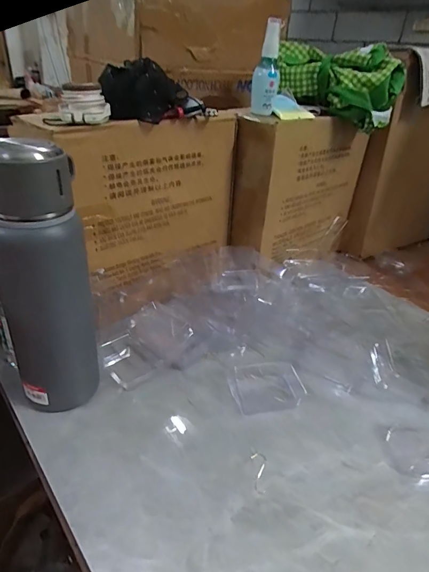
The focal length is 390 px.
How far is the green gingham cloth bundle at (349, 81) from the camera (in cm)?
62.6
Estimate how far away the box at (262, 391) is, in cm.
48.0
